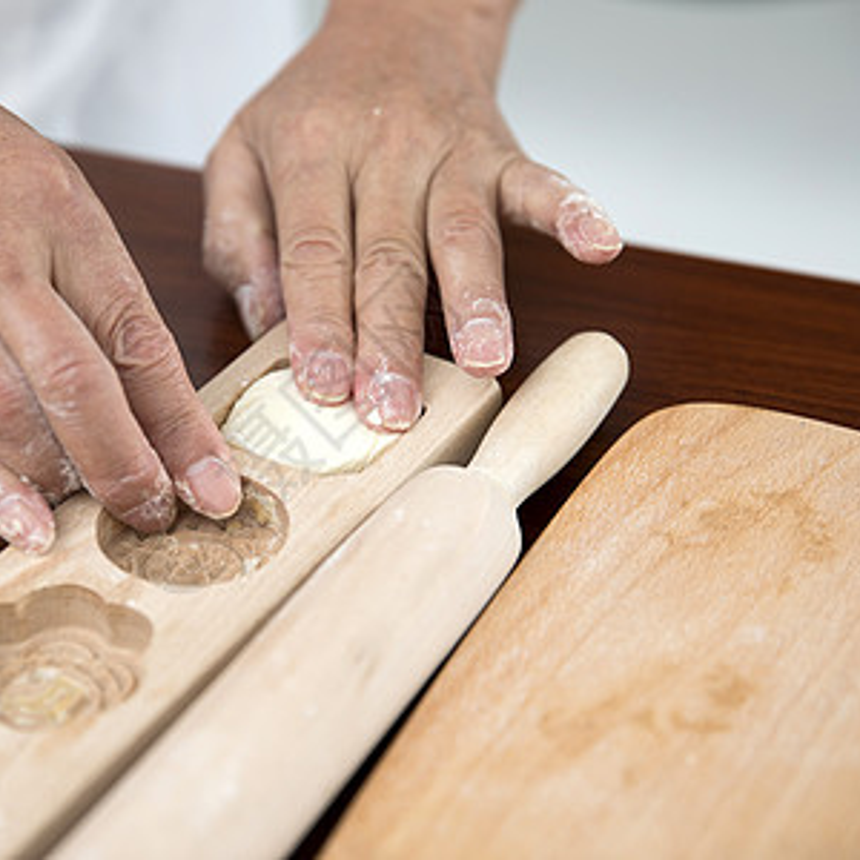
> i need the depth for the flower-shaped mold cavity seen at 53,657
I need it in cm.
53.0
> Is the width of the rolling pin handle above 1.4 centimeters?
Yep
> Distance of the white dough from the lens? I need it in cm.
60.0
